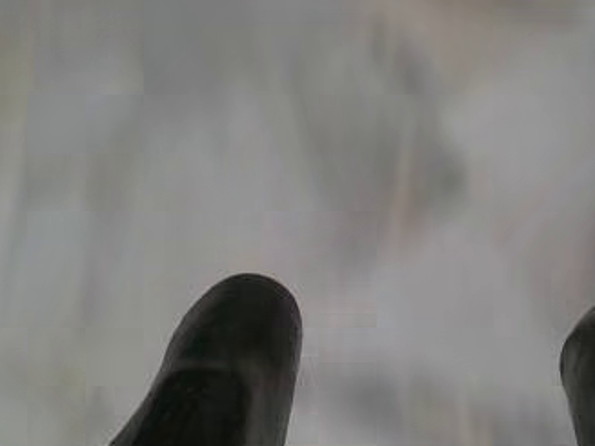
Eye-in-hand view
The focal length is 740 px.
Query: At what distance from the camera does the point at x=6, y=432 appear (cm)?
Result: 83.9
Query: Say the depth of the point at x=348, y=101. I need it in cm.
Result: 98.0
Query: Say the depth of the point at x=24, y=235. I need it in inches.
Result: 37.4
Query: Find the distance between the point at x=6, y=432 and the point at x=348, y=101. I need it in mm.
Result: 571
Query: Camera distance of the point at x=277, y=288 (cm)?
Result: 10.5
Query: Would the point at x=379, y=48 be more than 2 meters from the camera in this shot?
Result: no
